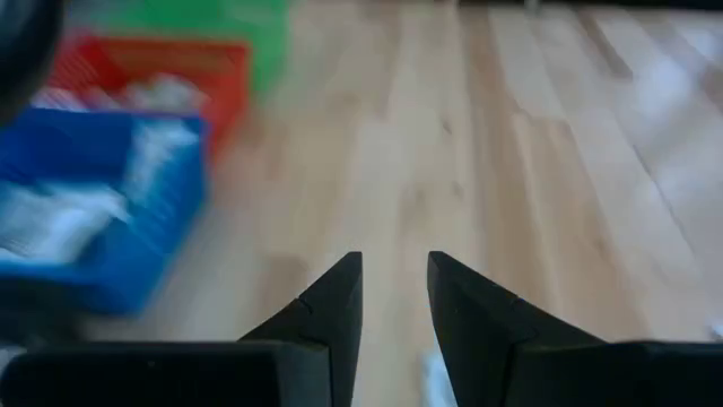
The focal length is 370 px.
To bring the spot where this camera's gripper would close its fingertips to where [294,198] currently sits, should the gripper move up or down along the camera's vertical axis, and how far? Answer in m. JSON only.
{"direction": "up", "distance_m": 0.025}

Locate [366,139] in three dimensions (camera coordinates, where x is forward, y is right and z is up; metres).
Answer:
(0.295, 0.002, 0.054)

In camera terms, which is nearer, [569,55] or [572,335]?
[572,335]

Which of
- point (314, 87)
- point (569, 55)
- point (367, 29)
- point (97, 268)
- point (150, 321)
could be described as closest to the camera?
point (97, 268)

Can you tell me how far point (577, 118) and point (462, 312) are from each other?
1.001 ft

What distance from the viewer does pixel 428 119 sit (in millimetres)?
314

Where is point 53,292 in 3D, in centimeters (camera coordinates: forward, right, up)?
(16.0, -13.7, -3.8)

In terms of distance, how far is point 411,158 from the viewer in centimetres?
27.7

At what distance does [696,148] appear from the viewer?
284 millimetres

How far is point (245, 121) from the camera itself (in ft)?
1.027

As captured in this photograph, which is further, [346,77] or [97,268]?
[346,77]

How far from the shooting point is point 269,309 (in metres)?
0.193

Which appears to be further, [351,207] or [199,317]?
[351,207]

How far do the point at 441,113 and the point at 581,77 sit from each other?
164mm

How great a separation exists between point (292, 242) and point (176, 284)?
0.221 ft

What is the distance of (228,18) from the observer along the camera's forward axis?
38.7 centimetres

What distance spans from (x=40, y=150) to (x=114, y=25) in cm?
15.9

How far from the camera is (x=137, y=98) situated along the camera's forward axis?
0.297m

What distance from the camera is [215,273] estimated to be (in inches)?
8.20

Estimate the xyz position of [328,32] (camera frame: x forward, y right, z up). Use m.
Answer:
(0.443, -0.043, 0.213)

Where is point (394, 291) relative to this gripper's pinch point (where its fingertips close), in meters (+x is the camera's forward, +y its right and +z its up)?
(0.091, 0.007, -0.027)

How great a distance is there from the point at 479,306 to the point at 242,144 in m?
0.259

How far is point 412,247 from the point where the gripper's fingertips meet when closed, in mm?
113

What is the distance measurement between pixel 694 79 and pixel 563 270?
308 millimetres

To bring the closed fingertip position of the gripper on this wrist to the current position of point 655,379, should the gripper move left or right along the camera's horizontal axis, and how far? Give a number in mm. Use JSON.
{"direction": "right", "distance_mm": 19}

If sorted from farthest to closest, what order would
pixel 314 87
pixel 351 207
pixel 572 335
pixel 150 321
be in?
1. pixel 314 87
2. pixel 351 207
3. pixel 150 321
4. pixel 572 335

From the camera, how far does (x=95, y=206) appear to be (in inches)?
8.32
